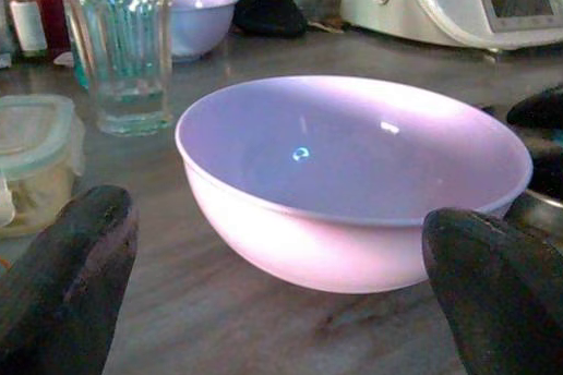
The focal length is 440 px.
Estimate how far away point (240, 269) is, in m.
0.192
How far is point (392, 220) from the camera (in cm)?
12.4
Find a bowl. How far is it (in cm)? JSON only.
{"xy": [316, 173], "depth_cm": 23.4}
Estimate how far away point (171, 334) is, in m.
0.162
